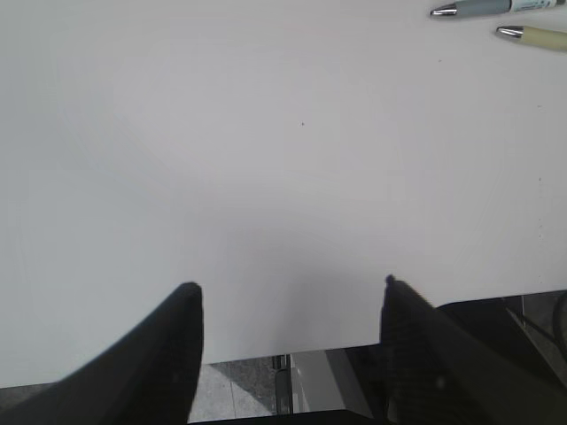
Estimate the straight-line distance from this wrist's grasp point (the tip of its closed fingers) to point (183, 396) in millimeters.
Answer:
35

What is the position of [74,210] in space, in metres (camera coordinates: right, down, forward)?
(-0.149, 0.009, 0.313)

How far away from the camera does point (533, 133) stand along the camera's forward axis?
32.5 cm

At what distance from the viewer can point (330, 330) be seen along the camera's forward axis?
1.066 feet

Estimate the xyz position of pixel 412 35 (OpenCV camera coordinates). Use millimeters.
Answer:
(93, -118, 318)

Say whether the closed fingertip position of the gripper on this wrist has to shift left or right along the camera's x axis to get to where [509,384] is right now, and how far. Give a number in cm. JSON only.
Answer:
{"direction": "right", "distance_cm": 3.4}

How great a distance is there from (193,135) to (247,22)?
90 millimetres

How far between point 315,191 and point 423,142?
0.284 ft

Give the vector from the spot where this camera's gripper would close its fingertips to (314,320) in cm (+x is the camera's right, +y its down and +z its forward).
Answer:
(2.0, 5.9, 20.3)

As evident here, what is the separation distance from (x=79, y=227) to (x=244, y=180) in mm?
122

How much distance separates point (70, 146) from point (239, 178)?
121mm

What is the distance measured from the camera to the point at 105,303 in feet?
1.04

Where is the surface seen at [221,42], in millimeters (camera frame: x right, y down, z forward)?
(-44, -111, 313)

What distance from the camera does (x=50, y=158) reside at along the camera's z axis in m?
0.31

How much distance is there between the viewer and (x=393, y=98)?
31.9 centimetres

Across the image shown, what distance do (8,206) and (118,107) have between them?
0.343ft

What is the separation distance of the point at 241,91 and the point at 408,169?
135 mm

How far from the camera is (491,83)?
32.2cm

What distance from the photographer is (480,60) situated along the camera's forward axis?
321 mm

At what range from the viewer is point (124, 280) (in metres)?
0.32

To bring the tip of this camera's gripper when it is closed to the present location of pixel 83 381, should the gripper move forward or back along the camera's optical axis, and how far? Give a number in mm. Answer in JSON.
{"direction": "back", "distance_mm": 47}

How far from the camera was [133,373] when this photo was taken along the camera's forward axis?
0.249ft
